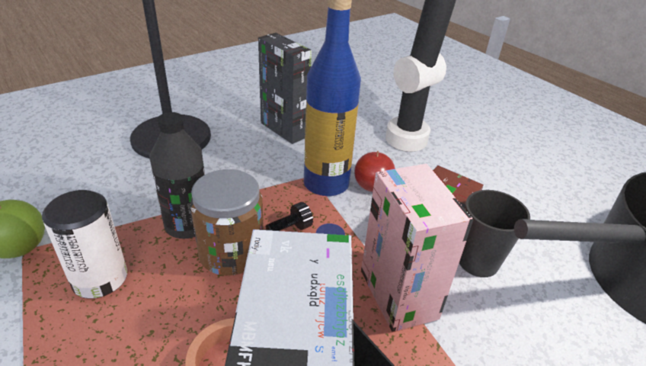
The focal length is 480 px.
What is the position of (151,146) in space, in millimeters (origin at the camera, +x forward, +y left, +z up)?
(816, 293, 63)

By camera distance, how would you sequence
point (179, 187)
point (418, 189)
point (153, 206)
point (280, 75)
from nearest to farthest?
point (418, 189) < point (179, 187) < point (153, 206) < point (280, 75)

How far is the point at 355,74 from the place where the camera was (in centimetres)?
64.8

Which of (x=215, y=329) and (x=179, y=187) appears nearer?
(x=215, y=329)

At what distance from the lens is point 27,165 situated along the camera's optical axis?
77.7 cm

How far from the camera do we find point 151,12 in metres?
0.713

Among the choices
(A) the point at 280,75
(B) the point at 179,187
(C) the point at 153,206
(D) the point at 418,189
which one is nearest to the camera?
(D) the point at 418,189

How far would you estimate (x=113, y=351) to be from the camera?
1.718ft

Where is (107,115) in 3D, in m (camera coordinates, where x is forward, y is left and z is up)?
(0.912, 0.414, 0.129)

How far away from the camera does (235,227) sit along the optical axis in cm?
56.0

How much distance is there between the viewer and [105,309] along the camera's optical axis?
0.565m

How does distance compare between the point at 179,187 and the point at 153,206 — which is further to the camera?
the point at 153,206

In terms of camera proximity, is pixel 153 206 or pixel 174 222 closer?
pixel 174 222

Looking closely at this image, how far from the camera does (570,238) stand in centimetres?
52.8

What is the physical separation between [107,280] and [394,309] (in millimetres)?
340

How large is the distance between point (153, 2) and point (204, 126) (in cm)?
23.6

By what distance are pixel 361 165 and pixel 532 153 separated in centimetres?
36.0

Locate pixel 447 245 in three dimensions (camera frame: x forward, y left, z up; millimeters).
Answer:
(490, -128, -65)

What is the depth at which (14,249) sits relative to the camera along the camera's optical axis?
0.589 m

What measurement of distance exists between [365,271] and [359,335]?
0.133 m

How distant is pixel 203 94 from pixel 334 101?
44.4cm

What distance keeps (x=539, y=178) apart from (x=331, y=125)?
40.0 cm

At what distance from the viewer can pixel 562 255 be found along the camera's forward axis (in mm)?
681
